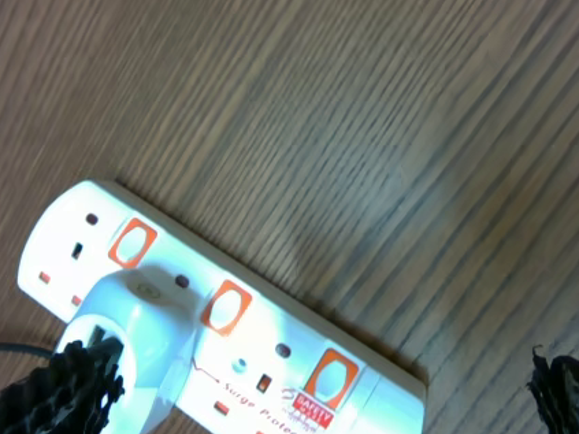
Seen from the camera, pixel (212, 266) lies at a depth of 20.6 cm.
Of pixel (252, 138) and pixel (505, 32), the one sitting further away is pixel (252, 138).
How much farther pixel (240, 32) is than pixel (555, 237) from the camera: 4.2 cm.
From where the picture was taken, pixel (396, 296) is about 19.7 cm away.
The scene depth at pixel (147, 425) is 18.9 cm.
The estimated distance from pixel (252, 138) to pixel (212, 266) is 6.3 cm.
